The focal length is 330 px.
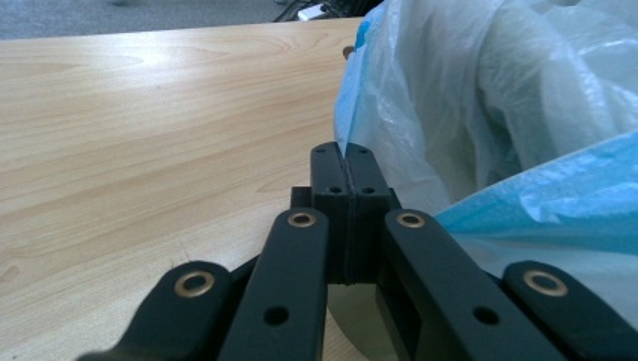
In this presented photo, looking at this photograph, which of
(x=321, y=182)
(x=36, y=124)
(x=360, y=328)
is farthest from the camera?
(x=36, y=124)

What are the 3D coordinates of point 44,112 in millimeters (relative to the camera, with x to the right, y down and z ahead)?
(-207, -52, 244)

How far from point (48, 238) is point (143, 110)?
12.2 cm

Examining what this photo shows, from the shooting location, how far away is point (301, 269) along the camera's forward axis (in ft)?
0.20

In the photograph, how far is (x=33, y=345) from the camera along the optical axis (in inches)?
6.69

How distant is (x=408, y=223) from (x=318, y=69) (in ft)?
1.12

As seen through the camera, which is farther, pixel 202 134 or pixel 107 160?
pixel 202 134

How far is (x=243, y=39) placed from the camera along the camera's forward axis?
37.2 cm

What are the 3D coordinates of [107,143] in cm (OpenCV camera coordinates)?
(-16.0, -2.8, 24.6)

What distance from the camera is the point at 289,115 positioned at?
328 millimetres

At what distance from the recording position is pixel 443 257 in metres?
0.06

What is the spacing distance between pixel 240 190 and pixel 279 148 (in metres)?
0.06

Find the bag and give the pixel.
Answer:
(488, 97)

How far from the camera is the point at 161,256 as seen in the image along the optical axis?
0.21 meters

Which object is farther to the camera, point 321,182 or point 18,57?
point 18,57

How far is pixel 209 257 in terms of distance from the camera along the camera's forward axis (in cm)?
22.4

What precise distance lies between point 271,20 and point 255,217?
1537 mm

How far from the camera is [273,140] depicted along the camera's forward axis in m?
0.30
